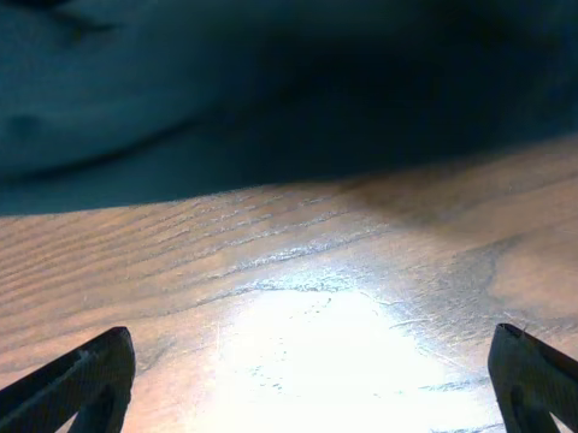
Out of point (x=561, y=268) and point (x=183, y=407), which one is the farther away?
point (x=183, y=407)
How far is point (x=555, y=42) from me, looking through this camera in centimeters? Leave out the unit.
13.9
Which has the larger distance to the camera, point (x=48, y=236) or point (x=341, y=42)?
point (x=48, y=236)
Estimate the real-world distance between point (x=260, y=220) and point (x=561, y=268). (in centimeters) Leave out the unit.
12.2
